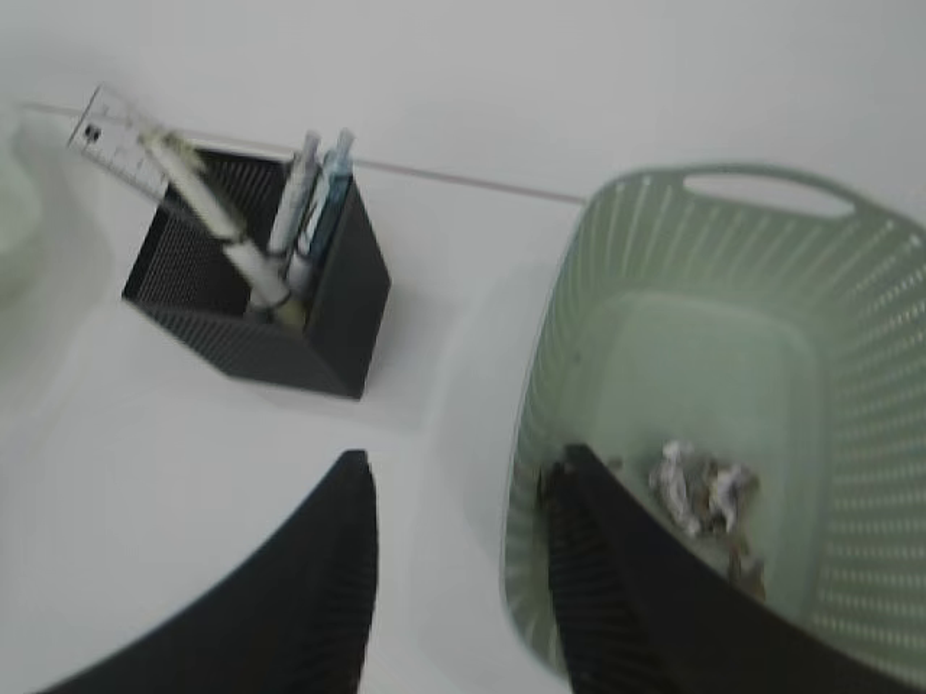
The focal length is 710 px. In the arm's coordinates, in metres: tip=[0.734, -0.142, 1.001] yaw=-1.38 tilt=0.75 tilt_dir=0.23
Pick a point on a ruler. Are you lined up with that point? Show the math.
Ruler: pixel (123, 145)
Spot straight below the gripper: (470, 526)
Offset right in the image ≈ -0.121 m
Offset up in the image ≈ 0.128 m
Image right, in the arm's axes = (cos(yaw), sin(yaw)) = (cos(-1.38), sin(-1.38)) = (0.190, -0.982)
Image up, in the arm's axes = (-sin(yaw), cos(yaw)) = (0.982, 0.190)
Move = offset right × image right + offset up × image up = -0.121 × (0.190, -0.982) + 0.128 × (0.982, 0.190) = (0.103, 0.143) m
Target = tip + move = (0.734, -0.142) + (0.103, 0.143) = (0.837, 0.001) m
Distance to move = √(0.103² + 0.143²) = 0.176 m
Lined up (within 0.02 m)? 0.176 ≥ 0.02, so no
